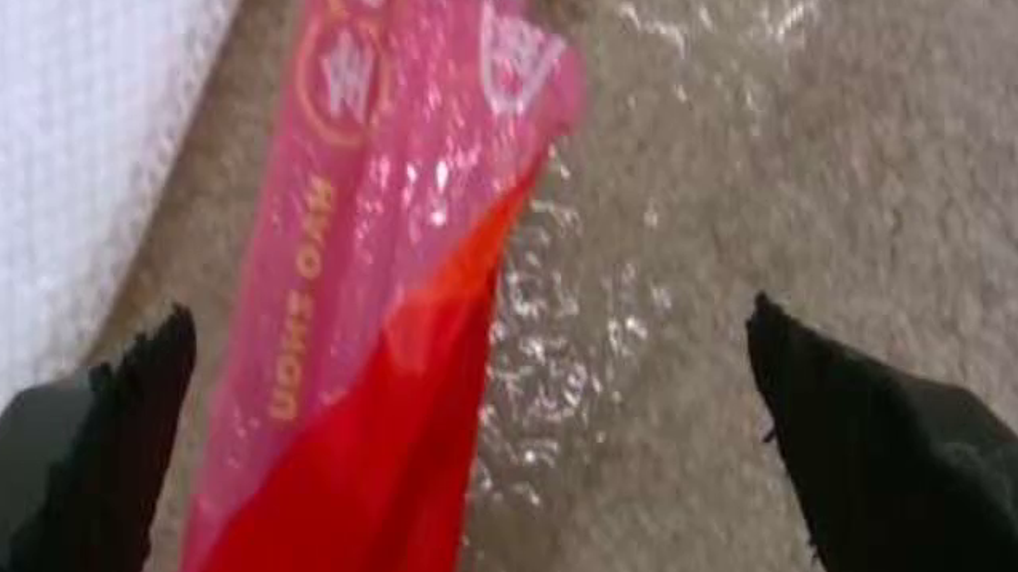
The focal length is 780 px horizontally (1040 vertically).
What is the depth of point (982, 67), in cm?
17.4
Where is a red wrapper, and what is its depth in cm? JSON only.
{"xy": [360, 451], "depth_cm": 12.9}
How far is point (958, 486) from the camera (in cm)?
8.6
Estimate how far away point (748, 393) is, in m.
0.167
